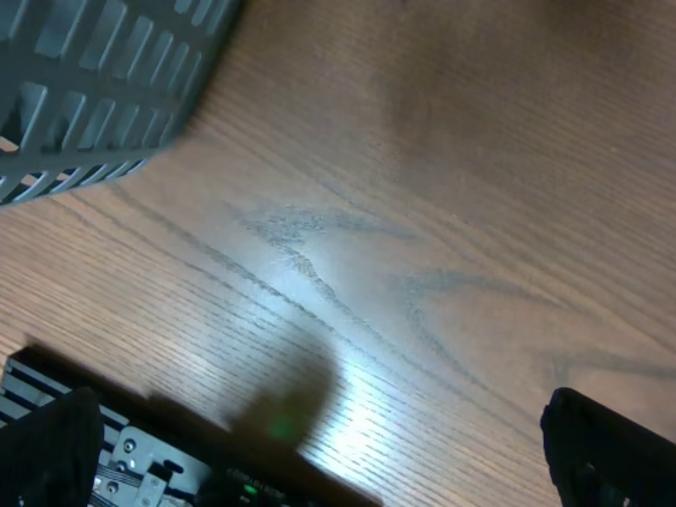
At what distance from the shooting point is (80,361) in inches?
13.30

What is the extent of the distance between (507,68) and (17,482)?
300 mm

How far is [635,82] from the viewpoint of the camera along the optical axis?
27.6 cm

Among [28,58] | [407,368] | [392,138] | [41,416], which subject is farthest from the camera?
[407,368]

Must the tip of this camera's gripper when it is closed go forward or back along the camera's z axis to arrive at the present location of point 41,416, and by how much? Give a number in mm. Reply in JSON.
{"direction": "back", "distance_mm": 17}

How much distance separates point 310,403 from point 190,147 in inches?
7.79

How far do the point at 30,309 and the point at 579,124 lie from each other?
1.318 feet

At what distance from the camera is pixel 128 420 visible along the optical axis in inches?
12.59

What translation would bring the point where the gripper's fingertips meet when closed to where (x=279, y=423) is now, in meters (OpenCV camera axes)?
(-0.038, 0.091, 0.238)

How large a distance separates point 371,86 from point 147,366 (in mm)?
254

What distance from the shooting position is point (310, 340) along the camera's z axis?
0.320 metres

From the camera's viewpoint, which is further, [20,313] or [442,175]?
[20,313]

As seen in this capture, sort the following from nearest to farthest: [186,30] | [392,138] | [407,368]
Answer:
1. [186,30]
2. [392,138]
3. [407,368]

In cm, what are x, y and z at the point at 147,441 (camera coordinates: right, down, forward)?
(-13.5, 13.2, 31.4)

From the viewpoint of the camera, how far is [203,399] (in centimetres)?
33.5

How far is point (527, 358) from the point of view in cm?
31.0

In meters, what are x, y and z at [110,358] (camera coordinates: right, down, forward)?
(-0.172, 0.079, 0.335)

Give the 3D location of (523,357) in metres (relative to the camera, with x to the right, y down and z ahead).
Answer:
(0.123, 0.069, 0.310)

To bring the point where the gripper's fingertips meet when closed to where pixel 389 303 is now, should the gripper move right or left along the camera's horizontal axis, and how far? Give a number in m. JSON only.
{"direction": "right", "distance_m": 0.040}

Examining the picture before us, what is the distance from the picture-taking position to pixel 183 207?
311 mm

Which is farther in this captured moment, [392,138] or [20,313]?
[20,313]

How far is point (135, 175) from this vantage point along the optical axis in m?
0.310

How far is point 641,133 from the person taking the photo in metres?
0.281

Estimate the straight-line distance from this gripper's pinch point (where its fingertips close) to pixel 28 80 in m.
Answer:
0.139

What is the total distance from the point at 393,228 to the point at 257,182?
3.77 inches

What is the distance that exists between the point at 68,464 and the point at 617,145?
1.034ft

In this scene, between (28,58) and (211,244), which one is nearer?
(28,58)
